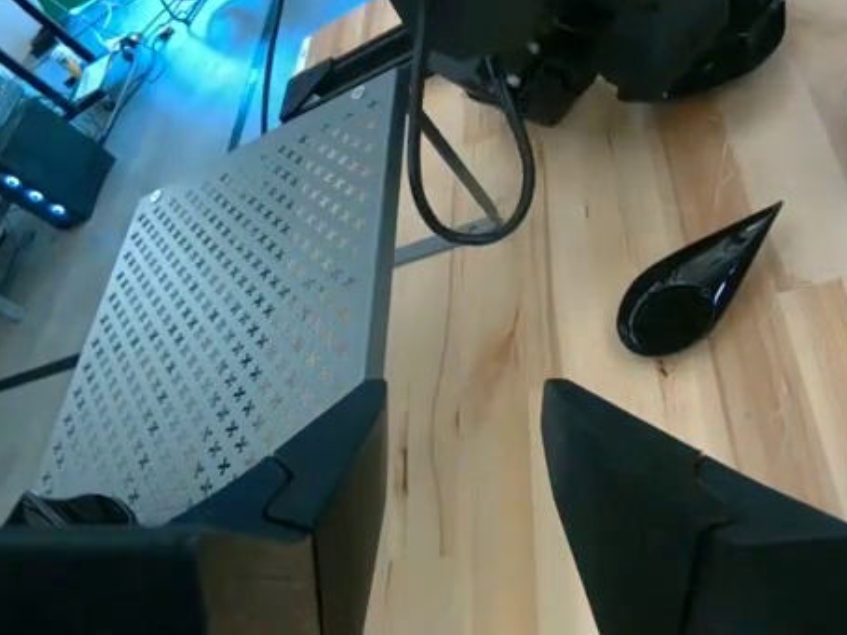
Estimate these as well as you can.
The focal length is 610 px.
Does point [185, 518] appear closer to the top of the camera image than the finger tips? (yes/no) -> no
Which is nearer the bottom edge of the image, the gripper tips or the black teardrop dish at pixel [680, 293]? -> the gripper tips
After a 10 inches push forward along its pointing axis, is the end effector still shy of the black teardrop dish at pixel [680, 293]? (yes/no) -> no
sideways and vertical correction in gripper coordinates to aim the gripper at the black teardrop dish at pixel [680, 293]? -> right: 4.9 inches, then down: 1.7 inches
